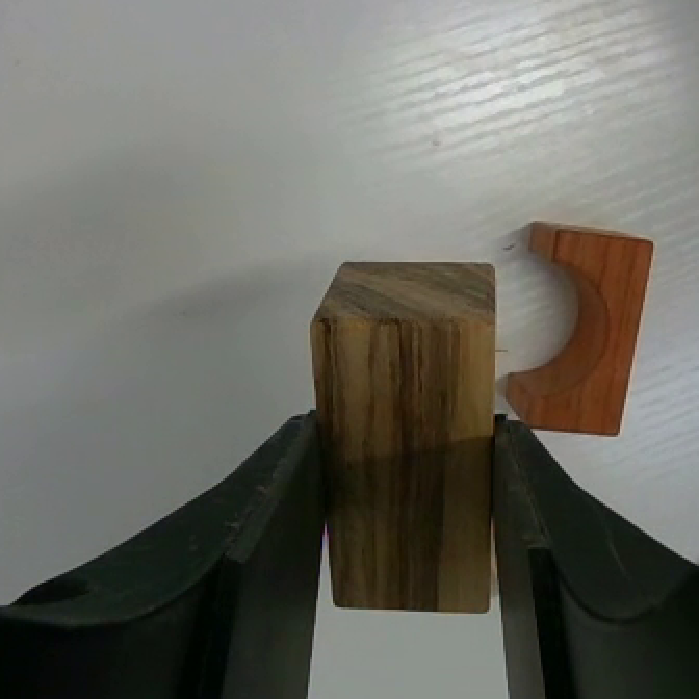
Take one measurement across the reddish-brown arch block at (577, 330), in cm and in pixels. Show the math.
Physical span ≈ 6.0 cm
Opposite edges: (563, 429), (593, 230)
Apparent span = √((593 - 563)² + (429 - 230)²) = 201 px
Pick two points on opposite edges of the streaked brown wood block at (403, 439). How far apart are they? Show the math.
Physical span ≈ 6.3 cm
Opposite edges: (403, 265), (403, 608)
Apparent span = 608 - 265 = 343 px
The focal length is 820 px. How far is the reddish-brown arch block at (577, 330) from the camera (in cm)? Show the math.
Distance from the camera = focal length × physical span / apparent span = 820 × 6.0 / 201 = 24.5 cm
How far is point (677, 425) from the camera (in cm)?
27.9
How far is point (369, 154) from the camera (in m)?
0.246
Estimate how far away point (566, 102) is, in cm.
25.1
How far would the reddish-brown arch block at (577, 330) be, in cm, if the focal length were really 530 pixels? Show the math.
Distance from the camera = focal length × physical span / apparent span = 530 × 6.0 / 201 = 15.8 cm
